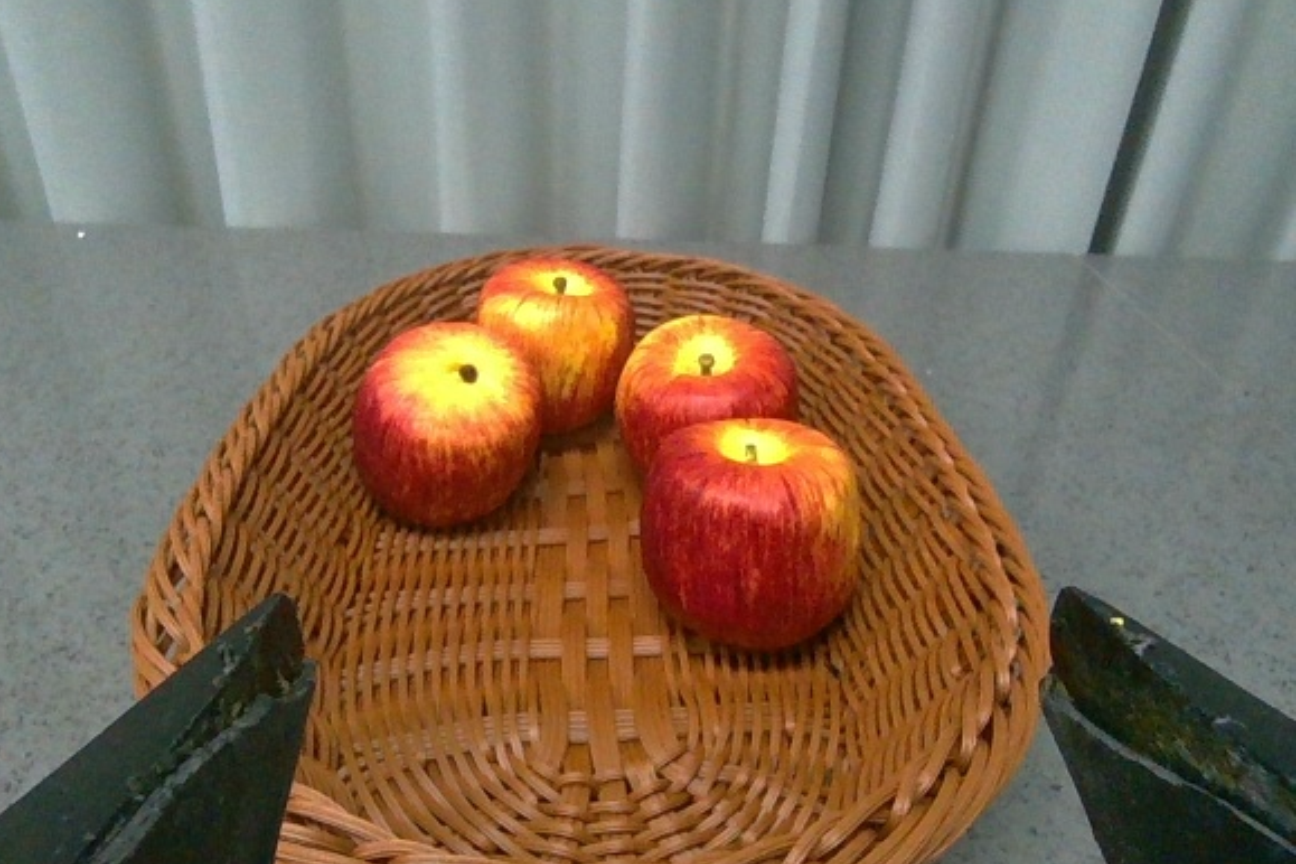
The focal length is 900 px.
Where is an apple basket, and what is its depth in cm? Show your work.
Pixel: (538, 762)
Endpoints: (142, 593), (1041, 593)
Size in pixels = 1041 − 142 = 899 px
True size ≈ 23.0 cm
Depth = focal length × true size ÷ size in pixels = 900 × 23.0 ÷ 899 = 23.0 cm
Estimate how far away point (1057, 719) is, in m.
0.099
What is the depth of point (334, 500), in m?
0.324
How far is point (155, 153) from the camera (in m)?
0.684
